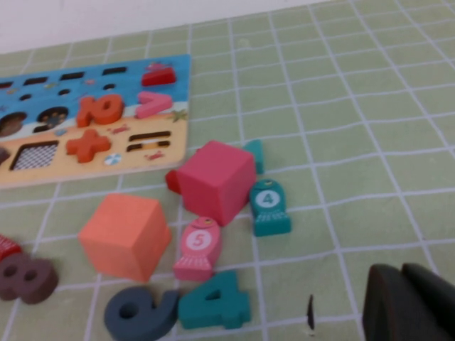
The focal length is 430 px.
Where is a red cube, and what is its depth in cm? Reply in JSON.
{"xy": [217, 181], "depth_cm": 26.3}
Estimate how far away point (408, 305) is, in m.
0.09
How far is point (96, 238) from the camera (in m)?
0.24
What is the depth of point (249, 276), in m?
0.25
